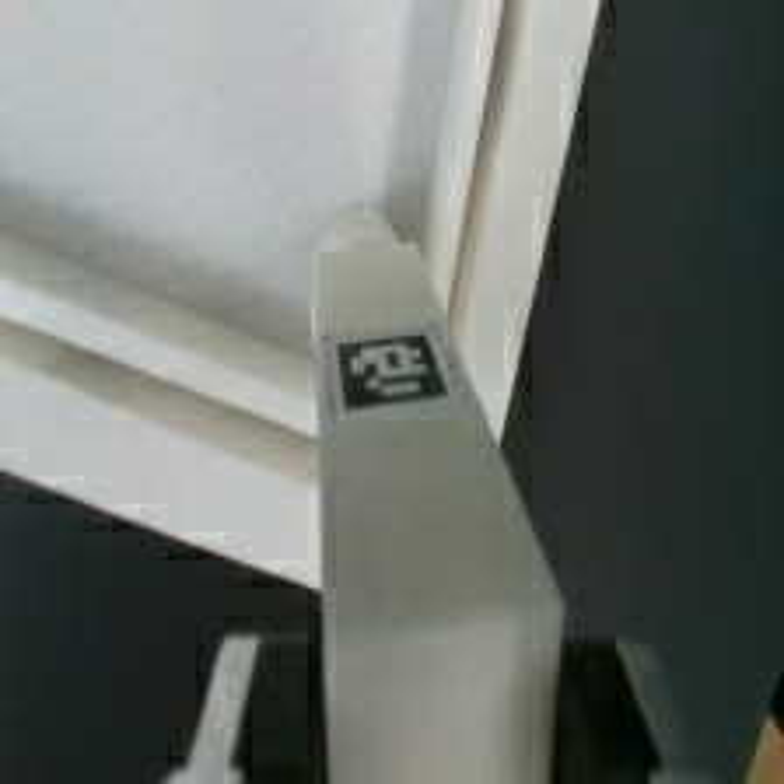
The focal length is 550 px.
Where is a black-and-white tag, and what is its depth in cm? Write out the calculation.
Location: (386, 372)
Edges: (340, 378), (434, 364)
Span in pixels = √((434 − 340)² + (378 − 364)²) = 95 px
Actual span ≈ 1.9 cm
Depth = focal length × actual span / span in pixels = 550 × 1.9 / 95 = 11.0 cm
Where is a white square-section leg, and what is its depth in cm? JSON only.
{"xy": [428, 561], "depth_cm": 7.6}
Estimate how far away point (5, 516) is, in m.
0.197
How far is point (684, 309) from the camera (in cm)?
21.8
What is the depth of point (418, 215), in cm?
19.4
